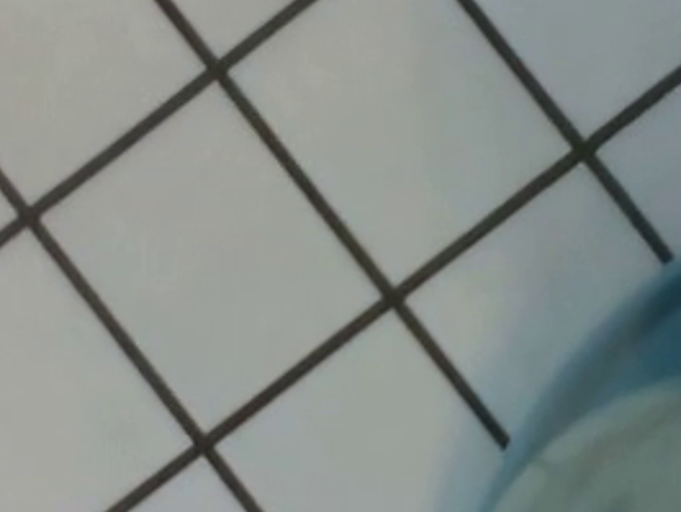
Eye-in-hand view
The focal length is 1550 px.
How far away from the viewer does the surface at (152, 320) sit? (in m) Approximately 0.268 meters
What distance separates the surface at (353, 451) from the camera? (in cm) Approximately 26.2 centimeters
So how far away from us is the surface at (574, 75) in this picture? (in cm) Approximately 26.9 centimeters
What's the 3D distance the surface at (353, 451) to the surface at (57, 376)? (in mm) Approximately 52 millimeters
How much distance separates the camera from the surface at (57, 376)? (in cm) Approximately 26.8 centimeters
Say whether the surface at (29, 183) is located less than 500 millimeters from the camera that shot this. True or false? True
